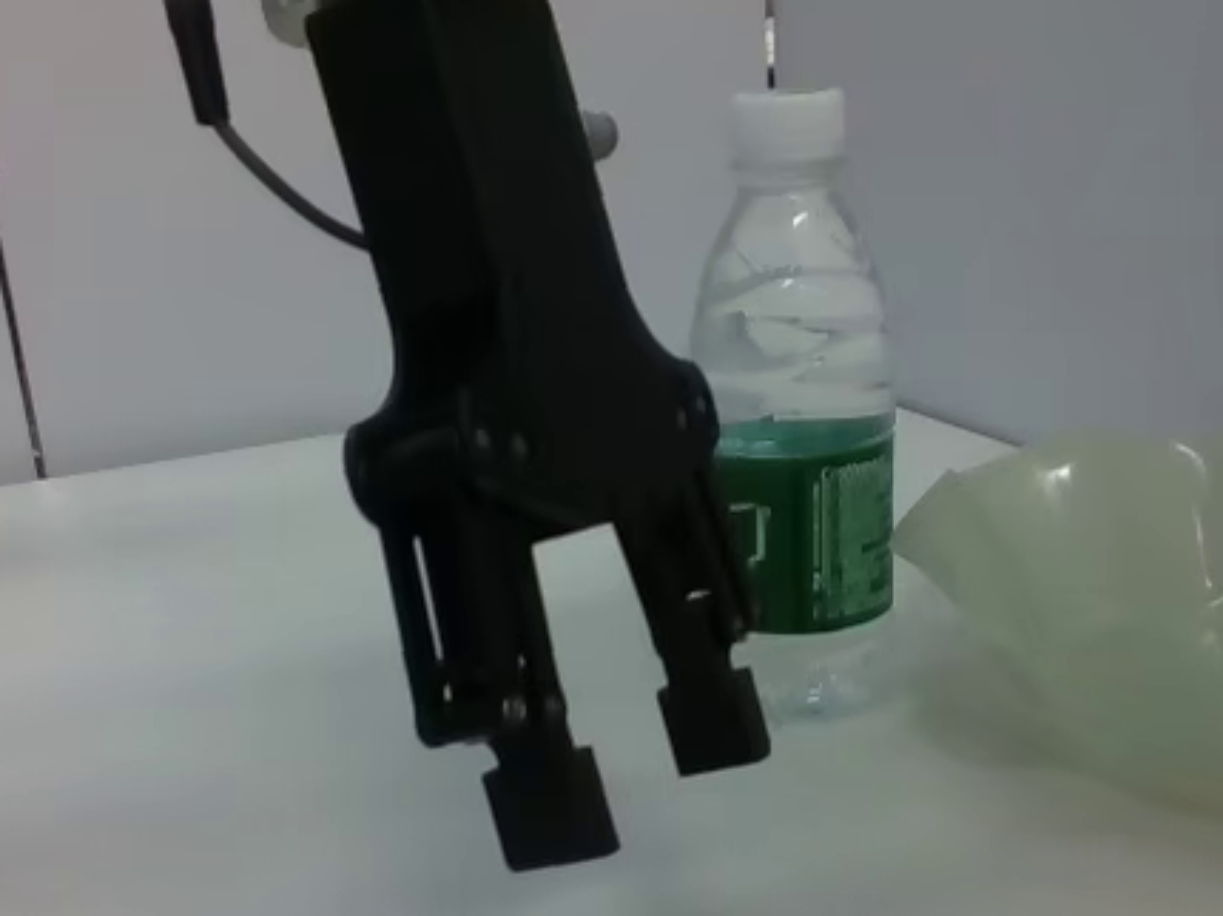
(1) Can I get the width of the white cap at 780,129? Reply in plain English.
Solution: To grasp the white cap at 780,129, the gripper must open about 18 mm.
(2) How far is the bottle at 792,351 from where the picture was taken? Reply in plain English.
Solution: The z-distance from the camera to the bottle at 792,351 is 472 mm.
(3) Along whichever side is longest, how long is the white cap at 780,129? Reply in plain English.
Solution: The longest side of the white cap at 780,129 is approximately 30 mm.
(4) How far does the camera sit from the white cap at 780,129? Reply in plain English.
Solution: The camera is separated from the white cap at 780,129 by 457 mm.
